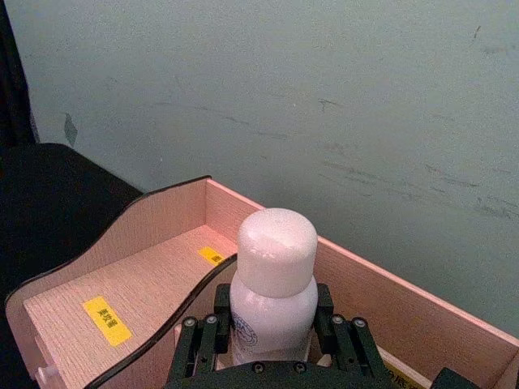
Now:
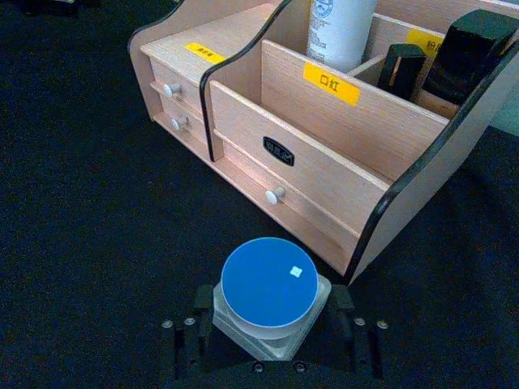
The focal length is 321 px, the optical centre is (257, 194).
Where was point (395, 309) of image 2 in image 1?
out of view
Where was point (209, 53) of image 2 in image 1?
[112, 321]
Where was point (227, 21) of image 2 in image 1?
[152, 254]
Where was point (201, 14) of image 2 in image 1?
[119, 250]
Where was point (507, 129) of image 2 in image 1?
out of view
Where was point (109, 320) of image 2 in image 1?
out of view
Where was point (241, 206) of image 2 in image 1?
out of view
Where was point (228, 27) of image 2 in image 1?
[150, 265]
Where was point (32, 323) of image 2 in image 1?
out of view
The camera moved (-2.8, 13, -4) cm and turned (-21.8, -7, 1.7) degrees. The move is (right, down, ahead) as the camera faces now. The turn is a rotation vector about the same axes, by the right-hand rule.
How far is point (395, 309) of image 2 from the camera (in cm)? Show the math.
Match in image 1: out of view, so can't triangulate
Depth by eye ≈ 21.7 cm
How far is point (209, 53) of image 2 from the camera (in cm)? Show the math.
Match in image 1: (112, 321)
Lens distortion: small
With the camera's turn undone = (112, 321) rotated by (21.8, 7, -1.7) degrees = (167, 193)
Disparity in y = 193 − 53 = 140 px
Pixels from centre = 193 − 194 = -1 px
Depth = (focal length × move down − pixels from centre × move ahead) ÷ disparity = (321 × 13 − (-1) × (-4)) ÷ 140 = (4173 − 4) ÷ 140 = 4169 ÷ 140 = 29.8 cm
